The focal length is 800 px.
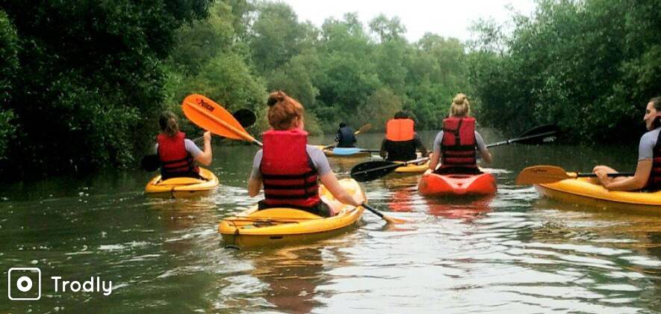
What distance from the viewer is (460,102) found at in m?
9.55

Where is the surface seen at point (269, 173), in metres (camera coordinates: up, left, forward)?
(-0.13, 0.49, 6.35)

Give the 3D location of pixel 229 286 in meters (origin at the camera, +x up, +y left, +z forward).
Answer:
(-0.82, 0.64, 5.02)

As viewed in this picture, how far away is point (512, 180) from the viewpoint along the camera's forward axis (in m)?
13.2

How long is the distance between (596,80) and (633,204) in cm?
1844

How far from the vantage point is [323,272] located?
17.7ft

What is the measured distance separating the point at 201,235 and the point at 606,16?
20.5m

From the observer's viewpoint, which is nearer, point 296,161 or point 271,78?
point 296,161

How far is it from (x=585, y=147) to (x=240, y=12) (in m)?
34.7

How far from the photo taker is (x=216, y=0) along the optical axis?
41.5 meters

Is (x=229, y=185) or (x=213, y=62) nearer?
(x=229, y=185)

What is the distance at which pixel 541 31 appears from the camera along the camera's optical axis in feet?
96.3

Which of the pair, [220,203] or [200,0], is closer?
[220,203]

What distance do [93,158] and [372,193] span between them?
26.7 feet

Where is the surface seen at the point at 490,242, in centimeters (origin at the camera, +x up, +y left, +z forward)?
(-70, -131, 654)

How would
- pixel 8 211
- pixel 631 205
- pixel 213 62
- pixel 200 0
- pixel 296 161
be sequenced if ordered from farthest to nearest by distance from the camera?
pixel 213 62
pixel 200 0
pixel 8 211
pixel 631 205
pixel 296 161

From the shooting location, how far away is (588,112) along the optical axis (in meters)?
25.2

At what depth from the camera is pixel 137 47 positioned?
1653 cm

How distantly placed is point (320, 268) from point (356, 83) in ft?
224

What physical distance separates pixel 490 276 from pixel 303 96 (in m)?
55.1

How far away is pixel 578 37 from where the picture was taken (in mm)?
25703

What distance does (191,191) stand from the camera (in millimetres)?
10266

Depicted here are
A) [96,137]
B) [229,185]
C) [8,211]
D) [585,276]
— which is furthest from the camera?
[96,137]
